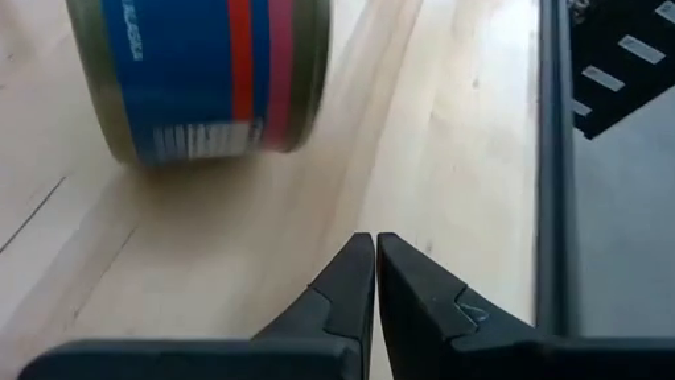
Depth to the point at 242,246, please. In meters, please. 0.123 meters
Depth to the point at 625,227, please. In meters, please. 1.458 meters
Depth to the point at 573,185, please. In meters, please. 0.186 meters
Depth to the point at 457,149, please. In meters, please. 0.171 meters
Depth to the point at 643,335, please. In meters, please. 1.274 meters
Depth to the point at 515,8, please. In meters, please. 0.242 meters
